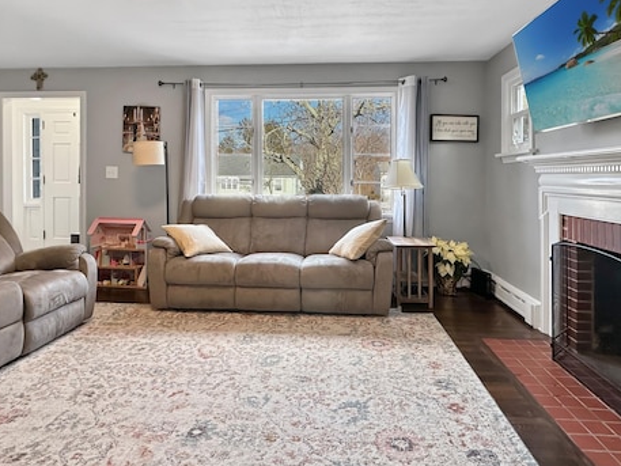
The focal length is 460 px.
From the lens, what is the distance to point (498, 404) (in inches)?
87.0

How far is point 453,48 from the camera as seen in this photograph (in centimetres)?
427

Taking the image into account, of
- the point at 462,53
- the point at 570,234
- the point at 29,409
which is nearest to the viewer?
the point at 29,409

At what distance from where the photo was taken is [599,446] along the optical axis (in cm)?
185

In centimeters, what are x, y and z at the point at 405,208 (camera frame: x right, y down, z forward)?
(97, -25, 466)

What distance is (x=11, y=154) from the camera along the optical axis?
17.0 ft

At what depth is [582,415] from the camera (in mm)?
2112

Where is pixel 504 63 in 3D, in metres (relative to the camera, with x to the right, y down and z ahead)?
(1.78, -1.55, 4.21)

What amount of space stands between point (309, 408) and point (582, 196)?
201cm

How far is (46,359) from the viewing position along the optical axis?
2.74m

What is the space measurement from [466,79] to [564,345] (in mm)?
2983

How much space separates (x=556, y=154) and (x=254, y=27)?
2460 millimetres

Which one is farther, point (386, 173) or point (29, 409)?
point (386, 173)

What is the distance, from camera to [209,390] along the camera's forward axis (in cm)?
233

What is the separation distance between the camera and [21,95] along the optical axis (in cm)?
503

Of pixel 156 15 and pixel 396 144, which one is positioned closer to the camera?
pixel 156 15

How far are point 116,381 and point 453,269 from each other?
3111 mm

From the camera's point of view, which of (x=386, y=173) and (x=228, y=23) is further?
(x=386, y=173)

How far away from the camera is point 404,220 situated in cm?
465

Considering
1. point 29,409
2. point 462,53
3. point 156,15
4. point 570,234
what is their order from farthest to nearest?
point 462,53 → point 156,15 → point 570,234 → point 29,409

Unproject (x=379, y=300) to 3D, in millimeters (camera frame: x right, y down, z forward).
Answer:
(560, 551, 3690)

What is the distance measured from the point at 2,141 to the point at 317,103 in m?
3.55

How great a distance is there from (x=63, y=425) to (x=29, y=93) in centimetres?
441
